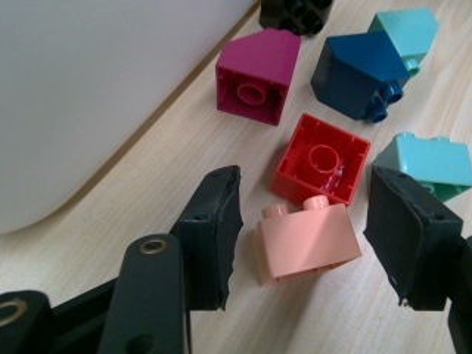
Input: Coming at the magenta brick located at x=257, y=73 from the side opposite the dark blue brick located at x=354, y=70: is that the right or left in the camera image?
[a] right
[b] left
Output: [b]
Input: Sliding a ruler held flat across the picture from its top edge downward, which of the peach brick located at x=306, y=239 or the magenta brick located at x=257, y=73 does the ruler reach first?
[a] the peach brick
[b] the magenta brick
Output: [b]
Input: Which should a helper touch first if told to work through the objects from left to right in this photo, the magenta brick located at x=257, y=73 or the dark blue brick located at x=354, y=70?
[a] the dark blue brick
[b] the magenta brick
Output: [b]
